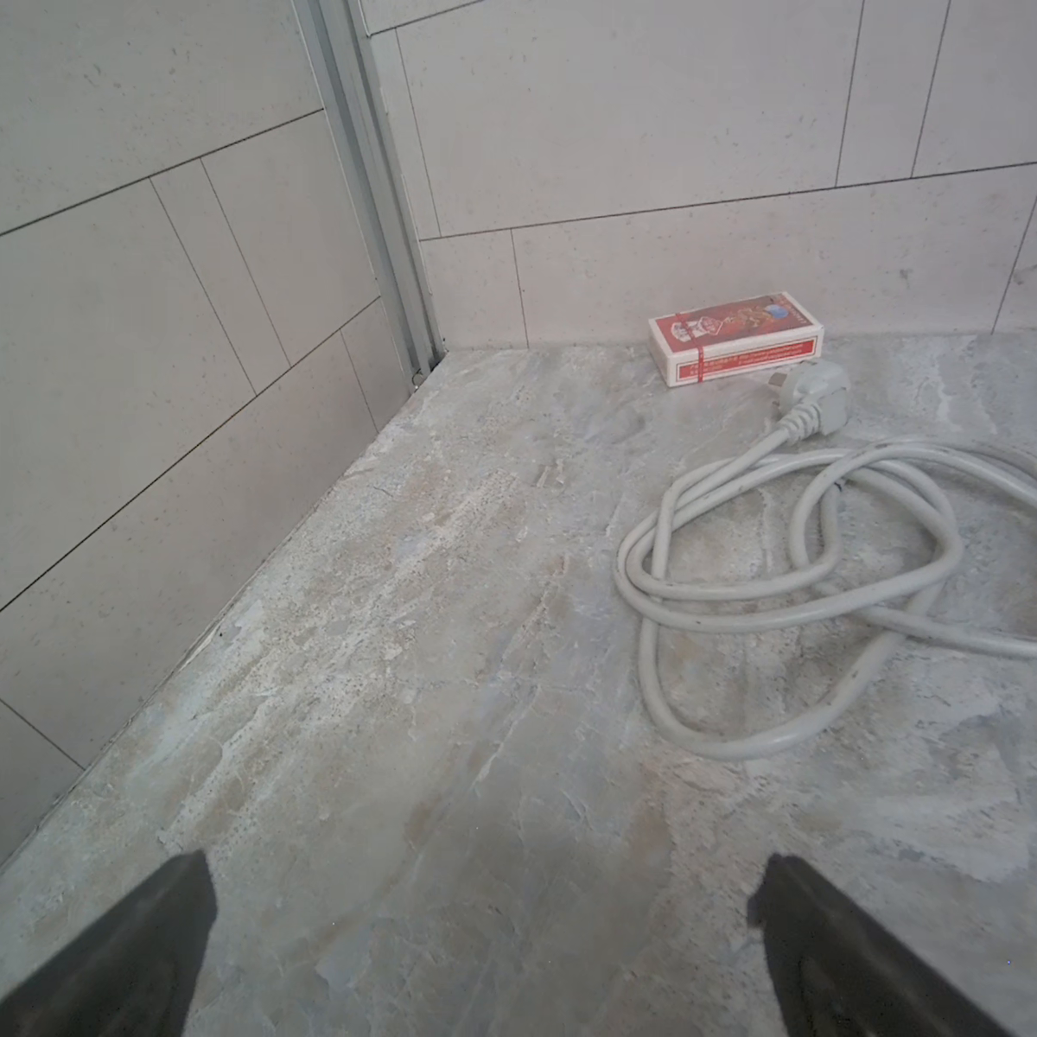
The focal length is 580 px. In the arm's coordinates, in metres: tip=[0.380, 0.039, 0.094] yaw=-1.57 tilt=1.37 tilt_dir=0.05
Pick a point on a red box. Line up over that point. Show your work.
Red box: at (736, 346)
Spot straight below the gripper: below the picture
Offset right in the picture ≈ 0.145 m
Offset up in the picture ≈ 0.299 m
Picture right, in the arm's axes = (cos(yaw), sin(yaw)) = (cos(-1.57), sin(-1.57)) = (0.001, -1.000)
Picture up, in the arm's axes = (-sin(yaw), cos(yaw)) = (1.000, 0.001)
Move = offset right · picture right + offset up · picture up = 0.145 · (0.001, -1.000) + 0.299 · (1.000, 0.001) = (0.299, -0.145) m
New position = tip + move = (0.380, 0.039) + (0.299, -0.145) = (0.679, -0.106) m
Length of the move = √(0.299² + (-0.145)²) = 0.332 m
Lined up already (within 0.02 m)? 0.332 ≥ 0.02, so no
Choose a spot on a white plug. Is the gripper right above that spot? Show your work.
White plug: at (820, 387)
Spot straight below the gripper: below the picture
Offset right in the picture ≈ 0.159 m
Offset up in the picture ≈ 0.224 m
Picture right, in the arm's axes = (cos(yaw), sin(yaw)) = (cos(-1.57), sin(-1.57)) = (0.001, -1.000)
Picture up, in the arm's axes = (-sin(yaw), cos(yaw)) = (1.000, 0.001)
Move = offset right · picture right + offset up · picture up = 0.159 · (0.001, -1.000) + 0.224 · (1.000, 0.001) = (0.224, -0.159) m
New position = tip + move = (0.380, 0.039) + (0.224, -0.159) = (0.604, -0.120) m
Length of the move = √(0.224² + (-0.159)²) = 0.275 m
Lined up (within 0.02 m)? 0.275 ≥ 0.02, so no
